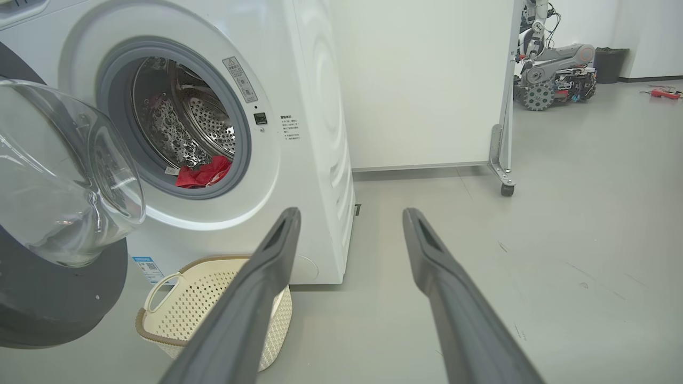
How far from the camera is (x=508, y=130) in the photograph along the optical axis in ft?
3.538

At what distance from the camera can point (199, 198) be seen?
2.023 ft

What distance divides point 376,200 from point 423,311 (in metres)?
0.568

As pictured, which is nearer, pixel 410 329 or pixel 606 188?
pixel 410 329

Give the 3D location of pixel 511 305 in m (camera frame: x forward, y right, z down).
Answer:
(0.622, 0.407, 0.226)

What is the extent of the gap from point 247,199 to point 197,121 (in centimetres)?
38.8

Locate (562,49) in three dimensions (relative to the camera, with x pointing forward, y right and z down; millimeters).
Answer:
(1833, 1601, -1172)

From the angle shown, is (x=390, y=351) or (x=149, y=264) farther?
(x=149, y=264)

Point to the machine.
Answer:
[350,211]

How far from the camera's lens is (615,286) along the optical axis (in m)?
0.621

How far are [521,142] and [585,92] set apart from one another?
3.215 ft

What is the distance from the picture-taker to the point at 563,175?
109.4cm

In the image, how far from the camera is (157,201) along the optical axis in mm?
637

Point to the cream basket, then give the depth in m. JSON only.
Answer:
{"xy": [160, 312], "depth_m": 0.563}

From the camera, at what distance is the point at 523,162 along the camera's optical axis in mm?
1247

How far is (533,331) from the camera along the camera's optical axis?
56.1 centimetres

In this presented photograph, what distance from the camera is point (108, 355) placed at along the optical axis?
0.633 m

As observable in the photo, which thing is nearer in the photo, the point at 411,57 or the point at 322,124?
the point at 322,124

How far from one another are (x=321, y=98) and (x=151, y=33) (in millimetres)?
324
